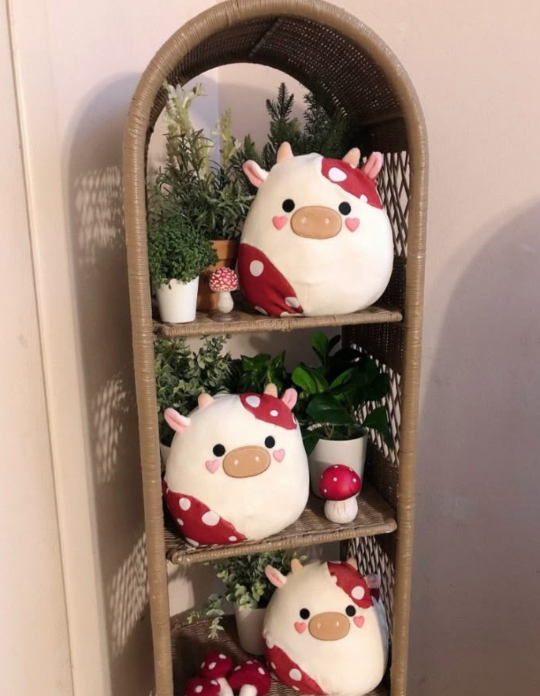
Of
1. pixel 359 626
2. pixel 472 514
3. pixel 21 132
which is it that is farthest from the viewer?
pixel 472 514

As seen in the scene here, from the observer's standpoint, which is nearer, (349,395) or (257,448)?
(257,448)

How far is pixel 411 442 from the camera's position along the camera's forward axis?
1021 millimetres

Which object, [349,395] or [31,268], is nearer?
[31,268]

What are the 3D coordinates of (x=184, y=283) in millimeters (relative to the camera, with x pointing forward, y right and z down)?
(898, -126, -94)

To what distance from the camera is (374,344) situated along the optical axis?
1165 millimetres

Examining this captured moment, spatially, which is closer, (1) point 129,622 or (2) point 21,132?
(2) point 21,132

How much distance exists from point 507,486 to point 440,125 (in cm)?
73

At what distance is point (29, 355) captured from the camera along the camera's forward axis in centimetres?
94

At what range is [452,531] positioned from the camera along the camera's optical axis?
1321mm

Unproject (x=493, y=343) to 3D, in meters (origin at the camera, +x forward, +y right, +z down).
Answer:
(1.22, 0.44, -0.01)

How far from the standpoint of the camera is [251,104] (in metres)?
1.31

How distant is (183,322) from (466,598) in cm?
91

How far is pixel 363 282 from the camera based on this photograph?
0.94m

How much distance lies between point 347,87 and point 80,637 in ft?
3.53

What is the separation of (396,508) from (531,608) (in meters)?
0.46

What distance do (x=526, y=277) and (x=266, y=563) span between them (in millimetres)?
749

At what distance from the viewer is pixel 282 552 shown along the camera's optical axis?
4.01 feet

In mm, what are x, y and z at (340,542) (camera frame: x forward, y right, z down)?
(1398, 163, 446)

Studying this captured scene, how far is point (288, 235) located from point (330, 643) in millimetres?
691

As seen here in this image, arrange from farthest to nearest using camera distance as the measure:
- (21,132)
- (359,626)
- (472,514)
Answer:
1. (472,514)
2. (359,626)
3. (21,132)

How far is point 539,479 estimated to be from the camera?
121 centimetres

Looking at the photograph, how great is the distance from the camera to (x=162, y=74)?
0.84 metres
